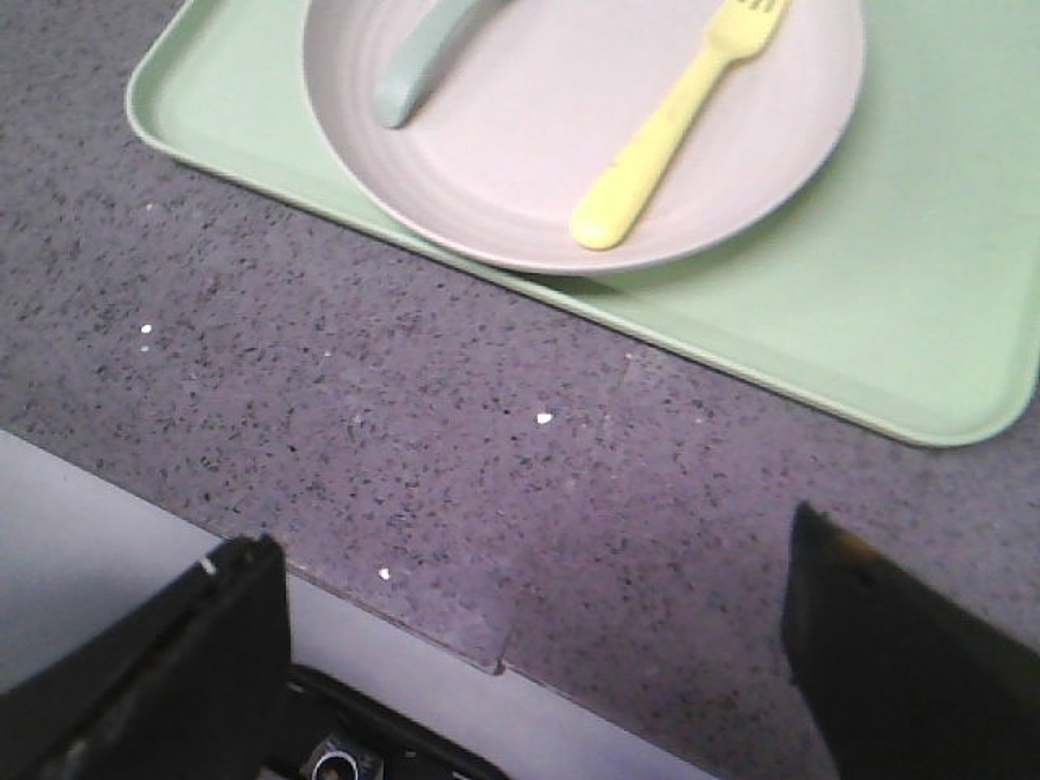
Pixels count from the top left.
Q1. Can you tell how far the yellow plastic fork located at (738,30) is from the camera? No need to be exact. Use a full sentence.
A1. The estimated depth of the yellow plastic fork located at (738,30) from the camera is 14 in.

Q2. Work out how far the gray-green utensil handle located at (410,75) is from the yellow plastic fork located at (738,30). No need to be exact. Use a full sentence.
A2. The real-world distance between the gray-green utensil handle located at (410,75) and the yellow plastic fork located at (738,30) is approximately 6 in.

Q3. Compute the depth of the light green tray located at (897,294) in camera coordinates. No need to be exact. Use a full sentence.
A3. By my estimate, the light green tray located at (897,294) is 12 in from the camera.

